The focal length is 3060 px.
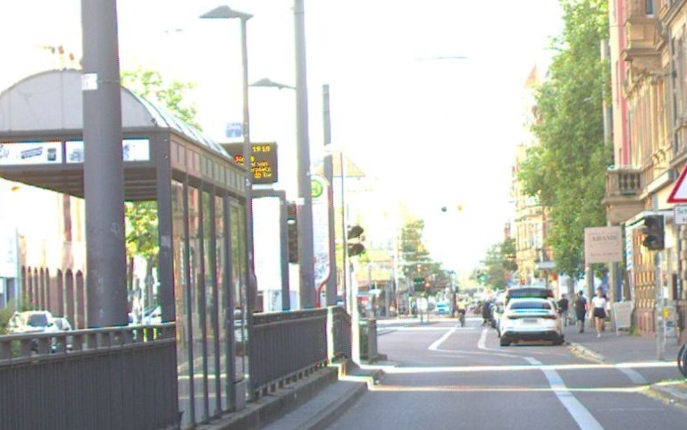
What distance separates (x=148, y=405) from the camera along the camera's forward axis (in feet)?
70.4

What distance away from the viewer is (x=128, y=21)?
23.0 meters

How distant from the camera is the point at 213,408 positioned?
87.3ft

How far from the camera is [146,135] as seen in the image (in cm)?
2536

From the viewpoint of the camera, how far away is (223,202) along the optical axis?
92.0 feet
